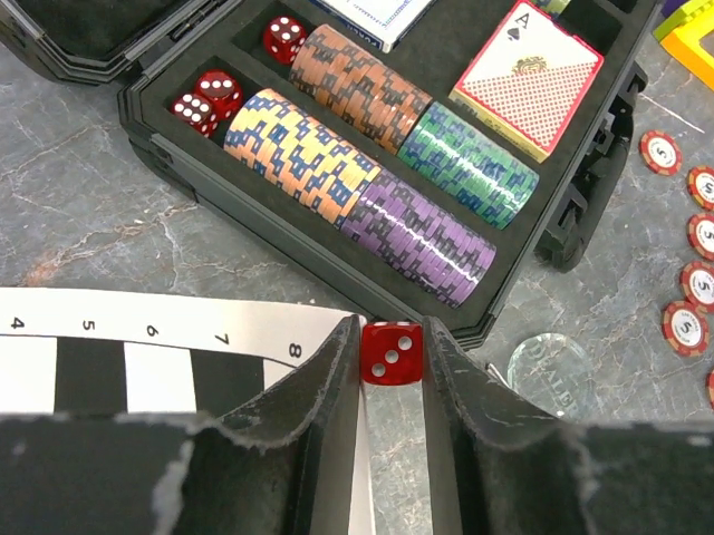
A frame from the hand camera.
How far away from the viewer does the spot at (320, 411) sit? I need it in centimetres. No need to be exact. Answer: 8 centimetres.
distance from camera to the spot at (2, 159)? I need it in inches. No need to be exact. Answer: 10 inches.
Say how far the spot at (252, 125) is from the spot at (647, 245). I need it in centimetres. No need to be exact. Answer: 29 centimetres.
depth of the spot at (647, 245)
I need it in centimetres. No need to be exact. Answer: 34 centimetres.
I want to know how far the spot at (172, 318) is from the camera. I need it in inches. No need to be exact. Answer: 10 inches.
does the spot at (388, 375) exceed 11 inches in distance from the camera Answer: No.
